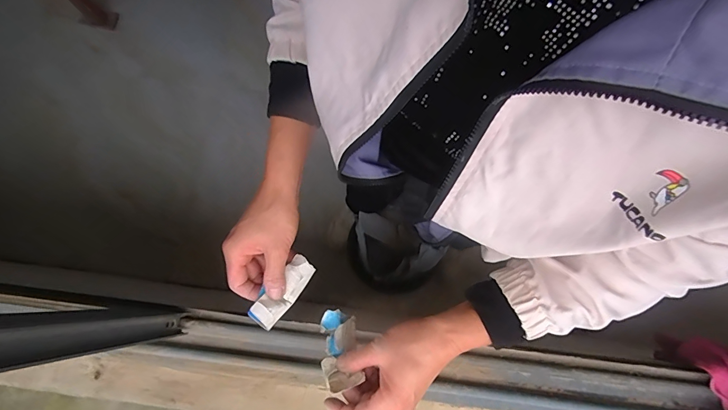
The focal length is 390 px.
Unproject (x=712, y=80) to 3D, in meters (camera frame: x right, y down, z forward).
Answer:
(0.144, -0.051, 0.160)

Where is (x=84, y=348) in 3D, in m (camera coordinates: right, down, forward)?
(-0.249, 0.129, 0.344)

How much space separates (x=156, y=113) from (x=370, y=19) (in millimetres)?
1893

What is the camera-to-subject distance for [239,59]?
1.987 meters

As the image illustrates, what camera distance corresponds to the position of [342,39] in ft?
0.981

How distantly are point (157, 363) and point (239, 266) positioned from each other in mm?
241

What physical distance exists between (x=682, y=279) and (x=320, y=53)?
1.168ft

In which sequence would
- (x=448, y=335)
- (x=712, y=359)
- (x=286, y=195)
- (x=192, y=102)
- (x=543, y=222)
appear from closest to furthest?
(x=543, y=222) < (x=448, y=335) < (x=286, y=195) < (x=712, y=359) < (x=192, y=102)

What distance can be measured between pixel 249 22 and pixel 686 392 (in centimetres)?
214.2

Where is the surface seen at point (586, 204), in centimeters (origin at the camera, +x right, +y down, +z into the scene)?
(14.6, 0.0, 25.4)

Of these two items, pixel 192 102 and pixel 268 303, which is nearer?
pixel 268 303

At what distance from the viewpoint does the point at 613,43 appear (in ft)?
0.595

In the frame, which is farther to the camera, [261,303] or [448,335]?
[261,303]

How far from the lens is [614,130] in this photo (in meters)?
0.217

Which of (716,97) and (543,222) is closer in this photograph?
(716,97)

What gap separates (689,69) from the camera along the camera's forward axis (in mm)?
164

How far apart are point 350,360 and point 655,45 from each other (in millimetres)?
364

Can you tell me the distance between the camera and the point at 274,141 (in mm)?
419

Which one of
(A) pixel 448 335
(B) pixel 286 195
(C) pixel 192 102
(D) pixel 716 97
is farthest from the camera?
(C) pixel 192 102

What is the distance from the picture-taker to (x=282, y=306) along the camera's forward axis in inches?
17.16

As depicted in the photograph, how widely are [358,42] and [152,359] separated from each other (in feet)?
1.634

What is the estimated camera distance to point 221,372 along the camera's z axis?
53.3 cm

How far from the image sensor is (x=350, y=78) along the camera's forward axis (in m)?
0.321
